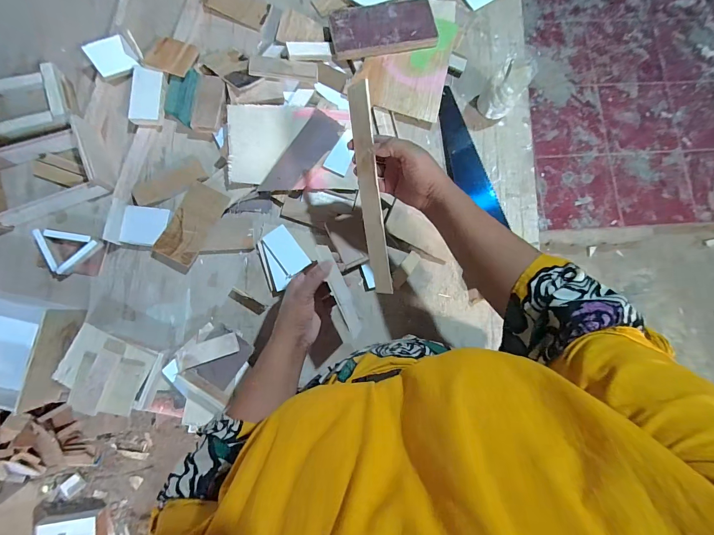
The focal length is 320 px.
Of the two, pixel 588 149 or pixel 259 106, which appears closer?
pixel 259 106

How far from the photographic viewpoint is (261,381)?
383mm

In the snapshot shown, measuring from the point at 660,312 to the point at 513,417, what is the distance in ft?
4.61

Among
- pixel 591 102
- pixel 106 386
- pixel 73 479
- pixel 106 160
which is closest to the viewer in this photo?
pixel 106 386

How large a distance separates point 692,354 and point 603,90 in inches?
42.55

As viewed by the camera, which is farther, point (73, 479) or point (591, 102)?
point (591, 102)

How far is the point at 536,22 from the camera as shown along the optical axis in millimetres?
1239

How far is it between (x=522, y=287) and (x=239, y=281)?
1.393 ft

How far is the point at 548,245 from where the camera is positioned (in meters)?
1.20

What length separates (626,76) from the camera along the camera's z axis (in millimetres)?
1234

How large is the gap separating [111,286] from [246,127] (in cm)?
34.1

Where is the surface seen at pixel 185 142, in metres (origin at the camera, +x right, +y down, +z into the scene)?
(-0.300, -0.219, 0.556)

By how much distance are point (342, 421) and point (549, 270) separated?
0.841ft

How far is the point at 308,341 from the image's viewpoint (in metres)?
0.42

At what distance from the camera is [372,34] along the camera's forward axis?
573 mm

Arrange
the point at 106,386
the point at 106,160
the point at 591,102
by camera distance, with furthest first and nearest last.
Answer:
1. the point at 591,102
2. the point at 106,160
3. the point at 106,386

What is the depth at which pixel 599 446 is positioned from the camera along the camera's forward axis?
0.571ft

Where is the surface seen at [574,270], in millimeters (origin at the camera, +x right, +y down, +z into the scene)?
(217, 3, 317)

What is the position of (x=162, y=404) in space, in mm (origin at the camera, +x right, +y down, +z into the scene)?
(-346, 244, 566)

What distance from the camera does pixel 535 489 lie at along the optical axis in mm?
162

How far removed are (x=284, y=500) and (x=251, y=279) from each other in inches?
15.18

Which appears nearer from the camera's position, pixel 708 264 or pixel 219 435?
pixel 219 435

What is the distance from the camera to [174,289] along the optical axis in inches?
20.66
